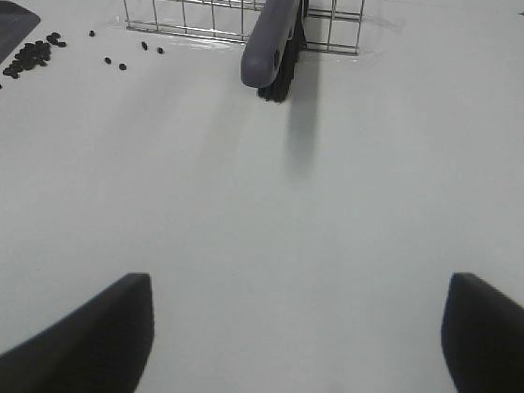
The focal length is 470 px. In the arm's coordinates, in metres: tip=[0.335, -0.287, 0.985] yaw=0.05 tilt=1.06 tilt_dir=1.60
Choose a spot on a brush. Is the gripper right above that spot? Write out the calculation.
Brush: at (276, 34)
Going straight down, the gripper lands: below the picture
Error right in the picture: about -0.010 m
Error up in the picture: about 0.282 m
Picture right, in the arm's axes = (cos(yaw), sin(yaw)) = (cos(0.05), sin(0.05)) = (0.999, 0.050)
Picture up, in the arm's axes = (-sin(yaw), cos(yaw)) = (-0.050, 0.999)
Move = error right * picture right + error up * picture up = -0.010 * (0.999, 0.050) + 0.282 * (-0.050, 0.999) = (-0.024, 0.281) m
Target = tip + move = (0.335, -0.287) + (-0.024, 0.281) = (0.311, -0.006) m
Length of the move = sqrt((-0.024)^2 + 0.281^2) = 0.282 m
Lined up (within 0.02 m)? 0.282 >= 0.02, so no
